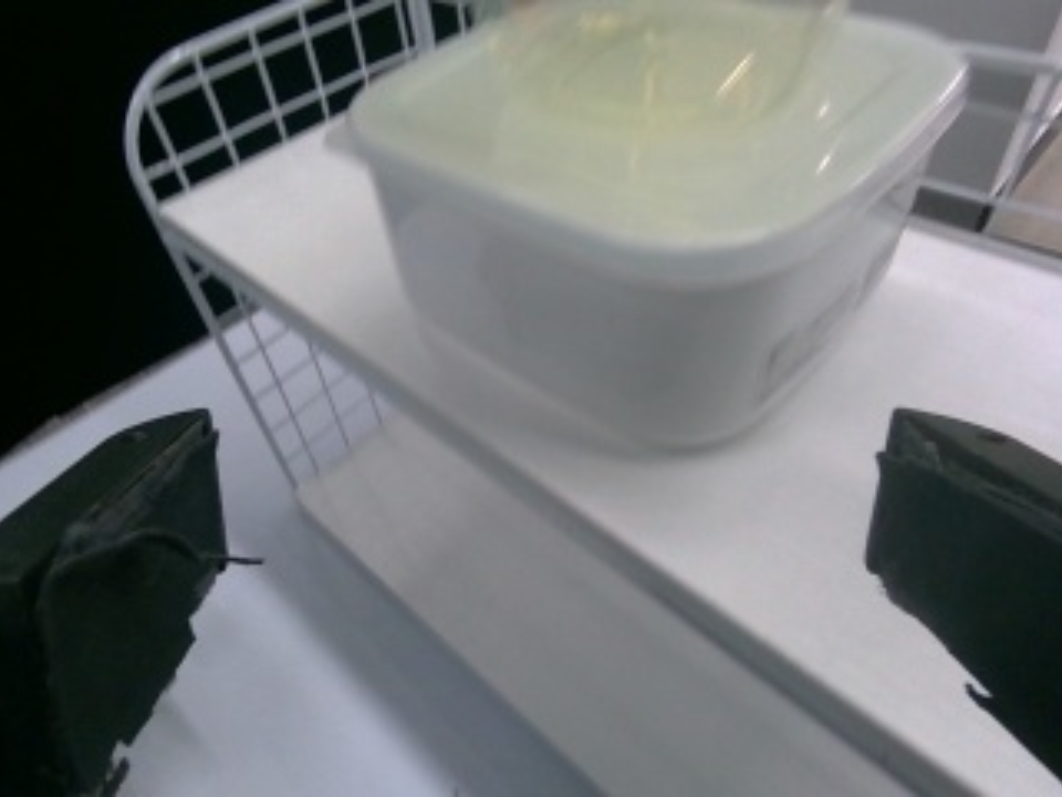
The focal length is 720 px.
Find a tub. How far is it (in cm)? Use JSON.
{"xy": [645, 214], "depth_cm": 13.5}
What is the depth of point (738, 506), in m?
0.159
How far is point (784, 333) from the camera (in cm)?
14.8
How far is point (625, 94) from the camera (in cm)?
17.2
